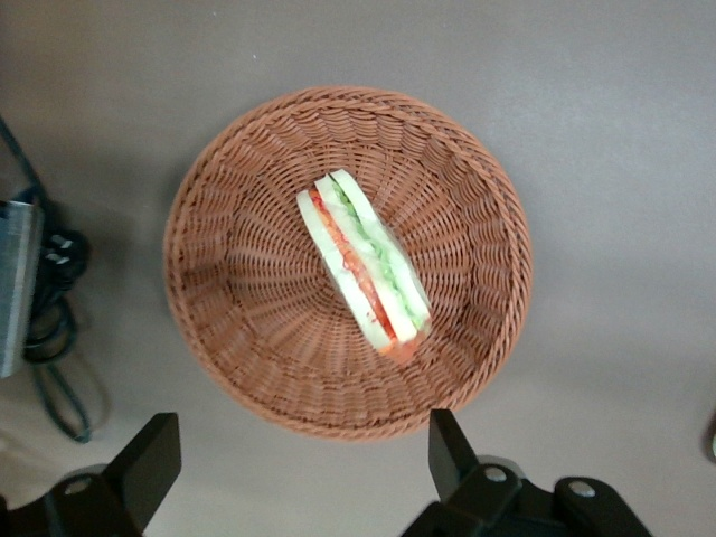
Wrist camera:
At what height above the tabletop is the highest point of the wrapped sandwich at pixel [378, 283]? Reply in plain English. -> Measured up from the tabletop, the highest point of the wrapped sandwich at pixel [378, 283] is at 133 millimetres.
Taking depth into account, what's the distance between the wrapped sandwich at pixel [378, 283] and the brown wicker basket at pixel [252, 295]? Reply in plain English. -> The distance separating the wrapped sandwich at pixel [378, 283] and the brown wicker basket at pixel [252, 295] is roughly 159 millimetres.
